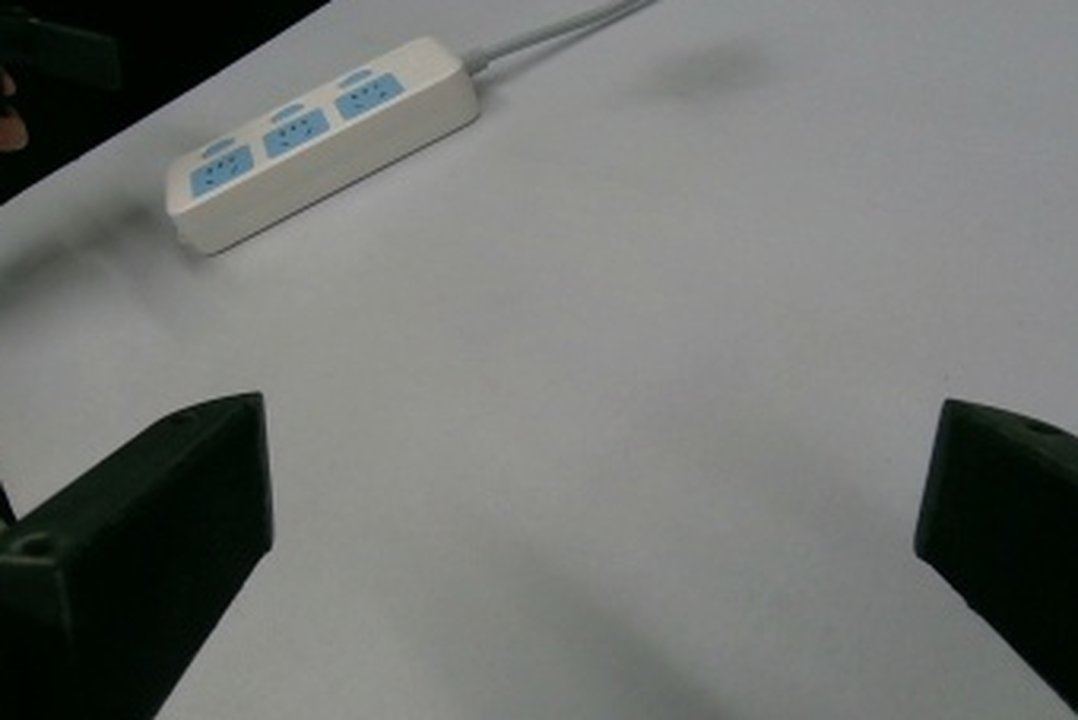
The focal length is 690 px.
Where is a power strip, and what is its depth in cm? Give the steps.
Location: (382, 112)
Edge pixels: (171, 217), (463, 71)
Size in the image = √((463 − 171)² + (217 − 71)²) = 326 px
Actual size ≈ 15.7 cm
Depth = focal length × actual size / size in the image = 690 × 15.7 / 326 = 33.2 cm
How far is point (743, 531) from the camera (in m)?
0.172
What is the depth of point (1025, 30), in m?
0.257
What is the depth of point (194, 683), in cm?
19.5
